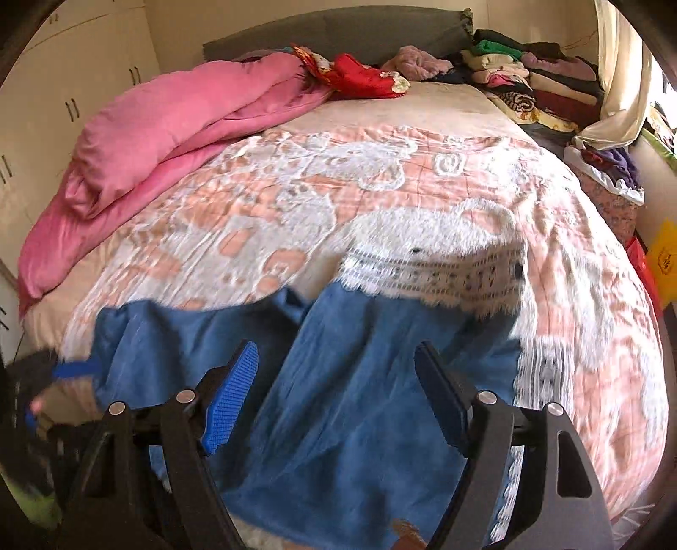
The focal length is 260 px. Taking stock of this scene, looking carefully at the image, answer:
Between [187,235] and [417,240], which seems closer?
[417,240]

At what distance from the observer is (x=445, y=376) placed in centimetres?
8.1

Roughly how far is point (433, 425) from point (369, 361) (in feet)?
0.241

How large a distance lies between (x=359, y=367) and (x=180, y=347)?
16.2cm

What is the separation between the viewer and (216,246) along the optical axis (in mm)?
337

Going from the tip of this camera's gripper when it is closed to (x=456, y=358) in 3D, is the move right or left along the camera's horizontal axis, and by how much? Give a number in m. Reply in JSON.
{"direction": "right", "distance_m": 0.088}

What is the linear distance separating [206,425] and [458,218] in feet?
1.152

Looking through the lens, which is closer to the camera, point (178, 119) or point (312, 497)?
point (312, 497)

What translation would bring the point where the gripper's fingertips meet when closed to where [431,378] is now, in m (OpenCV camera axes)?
(0.036, 0.002, -0.039)

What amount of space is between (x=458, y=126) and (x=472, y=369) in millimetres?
667

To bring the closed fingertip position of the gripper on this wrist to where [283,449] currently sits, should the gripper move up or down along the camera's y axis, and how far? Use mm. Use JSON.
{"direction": "down", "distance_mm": 93}

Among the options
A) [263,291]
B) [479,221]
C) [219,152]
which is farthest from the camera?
[219,152]

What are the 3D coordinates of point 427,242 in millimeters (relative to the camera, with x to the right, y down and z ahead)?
(110, -43, 296)

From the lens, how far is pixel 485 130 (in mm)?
549

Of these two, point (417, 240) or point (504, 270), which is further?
point (417, 240)

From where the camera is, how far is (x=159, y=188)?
0.522 meters

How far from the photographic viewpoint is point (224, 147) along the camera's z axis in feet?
2.083

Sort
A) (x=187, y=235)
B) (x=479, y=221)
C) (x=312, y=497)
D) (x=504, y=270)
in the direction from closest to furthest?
(x=312, y=497) < (x=504, y=270) < (x=479, y=221) < (x=187, y=235)

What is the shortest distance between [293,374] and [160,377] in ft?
0.509

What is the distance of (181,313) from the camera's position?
23.0cm

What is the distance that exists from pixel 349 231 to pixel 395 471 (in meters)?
0.264

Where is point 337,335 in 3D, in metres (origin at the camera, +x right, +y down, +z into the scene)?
(0.001, 0.044, 0.197)

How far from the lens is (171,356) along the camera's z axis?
0.217 meters

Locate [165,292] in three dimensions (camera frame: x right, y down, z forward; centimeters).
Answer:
(-23.0, 1.9, 29.8)

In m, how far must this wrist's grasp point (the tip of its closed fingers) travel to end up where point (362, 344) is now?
0.067

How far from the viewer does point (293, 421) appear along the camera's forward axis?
6.66 inches

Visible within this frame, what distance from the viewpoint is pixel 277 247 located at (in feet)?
1.039
